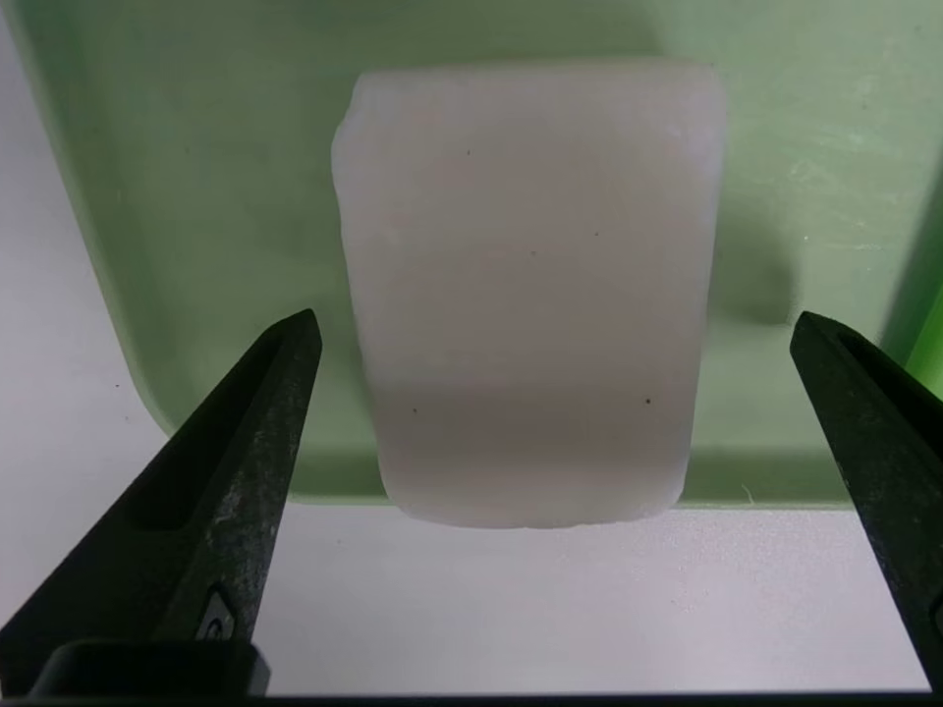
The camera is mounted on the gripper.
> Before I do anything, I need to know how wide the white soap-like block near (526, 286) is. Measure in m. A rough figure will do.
0.06m
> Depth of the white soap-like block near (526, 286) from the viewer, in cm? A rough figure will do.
10cm
